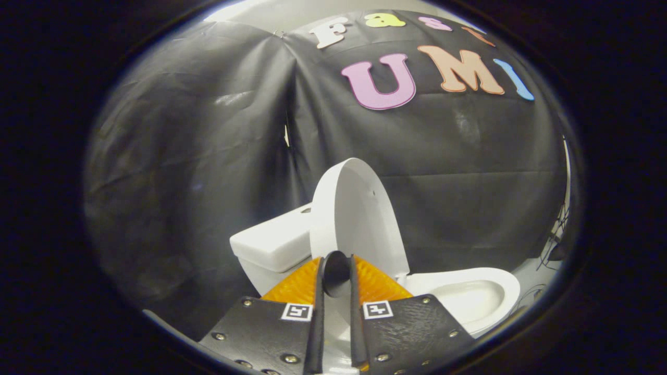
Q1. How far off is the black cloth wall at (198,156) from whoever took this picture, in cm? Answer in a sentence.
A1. The black cloth wall at (198,156) sits about 39.7 cm away.

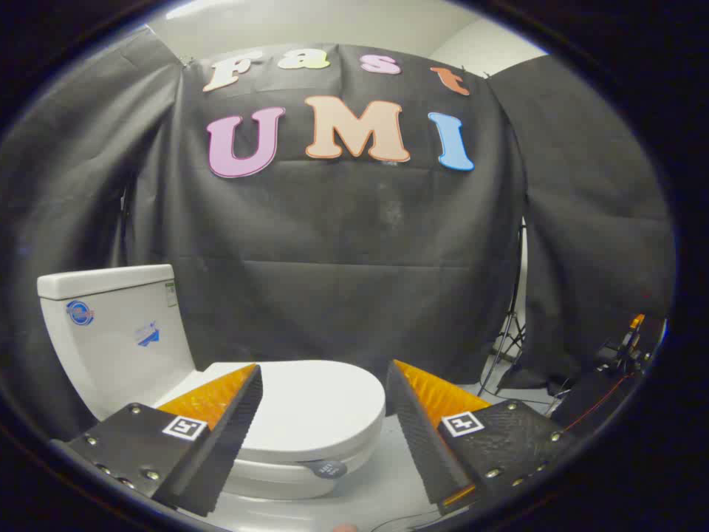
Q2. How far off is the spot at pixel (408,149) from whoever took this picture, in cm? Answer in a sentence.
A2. The spot at pixel (408,149) sits about 70.0 cm away.

